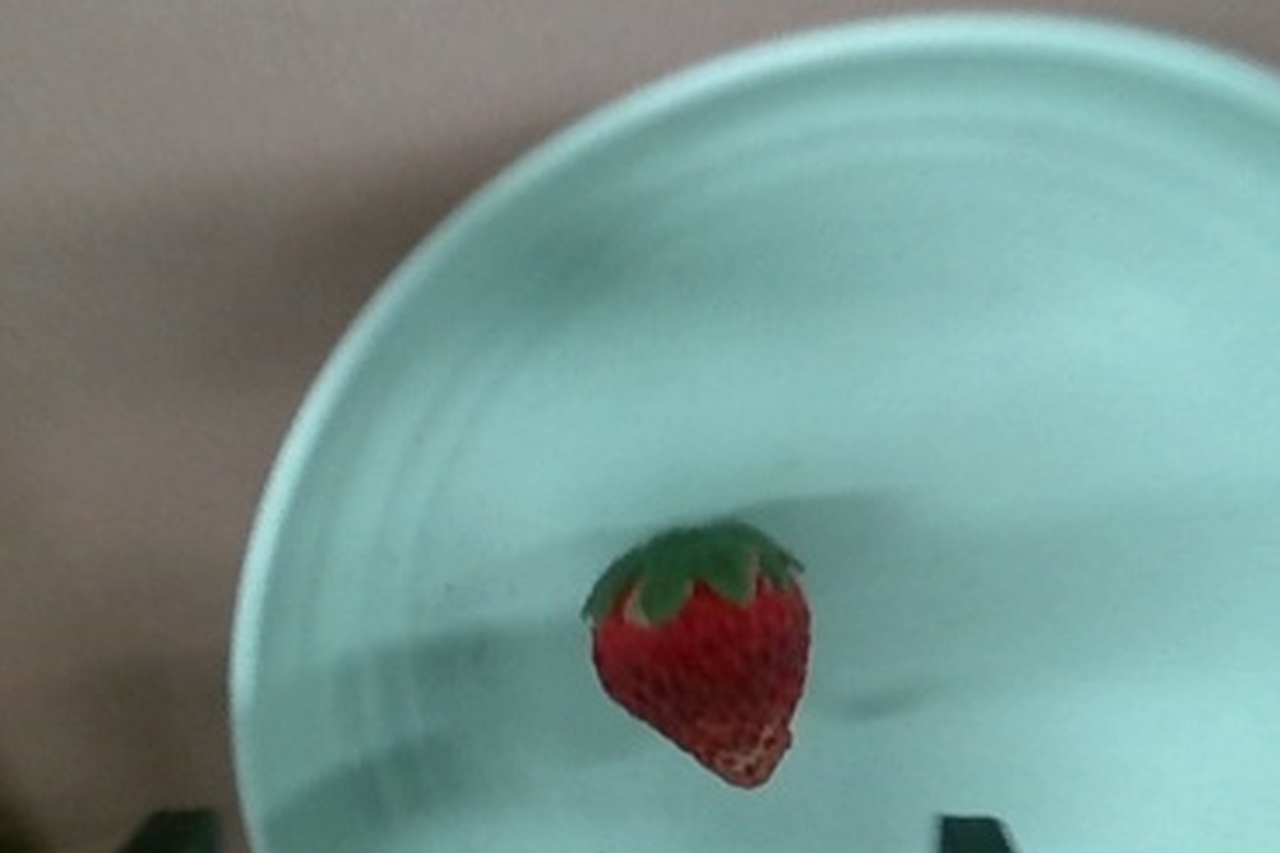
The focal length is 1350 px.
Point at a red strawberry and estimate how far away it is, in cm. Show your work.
Position in the image: (695, 618)
Edge pixels: (614, 565), (798, 695)
Apparent span = √((798 − 614)² + (695 − 565)²) = 225 px
Physical span ≈ 3.2 cm
Depth = focal length × physical span ÷ apparent span = 1350 × 3.2 ÷ 225 = 19.2 cm
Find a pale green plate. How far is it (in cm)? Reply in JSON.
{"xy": [1188, 462], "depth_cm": 19.9}
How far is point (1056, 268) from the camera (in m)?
0.191
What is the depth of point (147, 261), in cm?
19.5
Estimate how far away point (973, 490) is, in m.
0.200
